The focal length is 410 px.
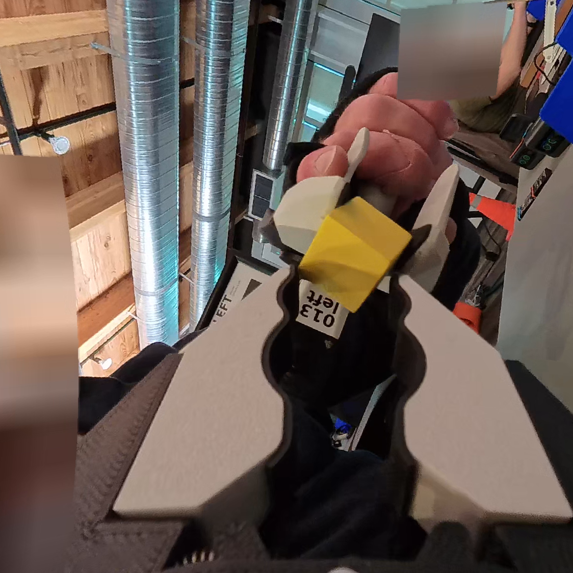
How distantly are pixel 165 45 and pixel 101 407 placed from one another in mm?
3070

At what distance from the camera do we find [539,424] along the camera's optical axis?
0.227ft

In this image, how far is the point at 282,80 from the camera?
186.94 inches

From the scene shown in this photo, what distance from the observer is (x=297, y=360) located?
10.41 inches

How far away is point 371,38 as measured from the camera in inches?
136.21

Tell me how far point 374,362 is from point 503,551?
0.378m

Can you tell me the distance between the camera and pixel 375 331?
0.411 metres

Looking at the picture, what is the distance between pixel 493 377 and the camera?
8.1 centimetres

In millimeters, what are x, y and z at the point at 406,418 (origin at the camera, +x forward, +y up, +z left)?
(74, -26, -23)

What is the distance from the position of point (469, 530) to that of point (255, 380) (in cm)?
4.8

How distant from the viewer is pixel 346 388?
429 mm

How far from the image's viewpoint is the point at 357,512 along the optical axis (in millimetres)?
352

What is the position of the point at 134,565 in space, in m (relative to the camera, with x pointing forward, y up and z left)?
(0.057, -0.038, 0.020)

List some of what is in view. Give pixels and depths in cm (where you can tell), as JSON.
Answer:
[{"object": "cube", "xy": [353, 248], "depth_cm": 13.2}, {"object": "person", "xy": [509, 89]}]
